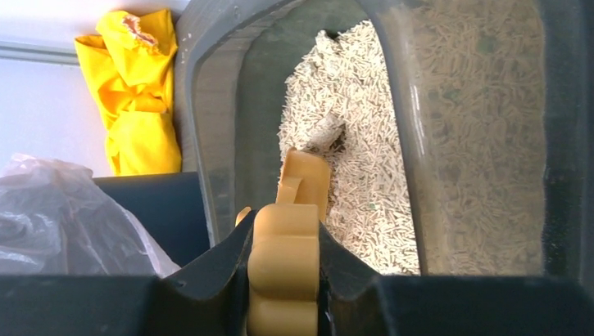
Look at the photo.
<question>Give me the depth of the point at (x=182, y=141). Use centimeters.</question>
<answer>Estimated at 67.9 cm.</answer>
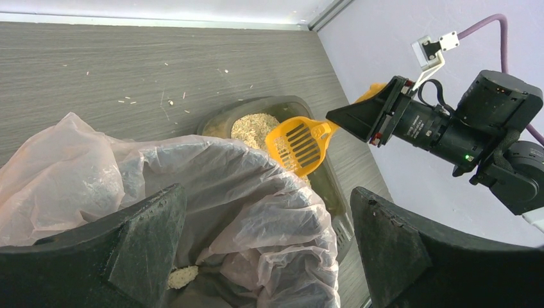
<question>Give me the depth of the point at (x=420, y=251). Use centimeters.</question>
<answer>Estimated at 7.9 cm.</answer>
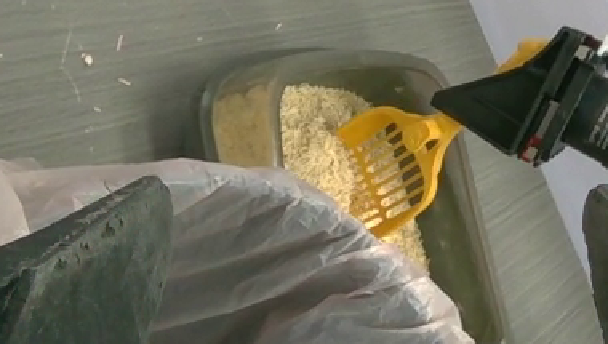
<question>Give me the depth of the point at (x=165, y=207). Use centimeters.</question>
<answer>Estimated at 15.2 cm.</answer>
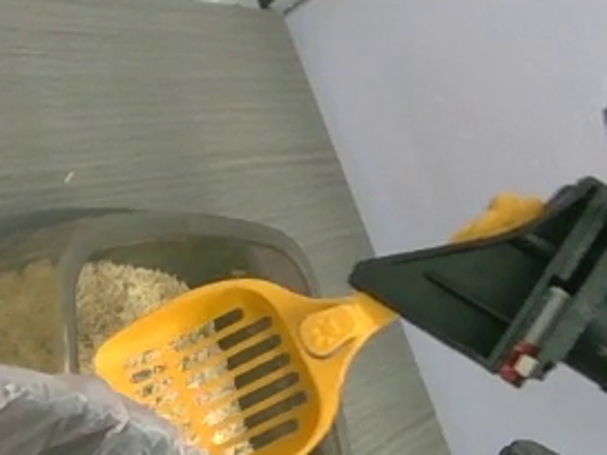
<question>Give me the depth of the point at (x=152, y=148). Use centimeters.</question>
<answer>Estimated at 71.5 cm.</answer>
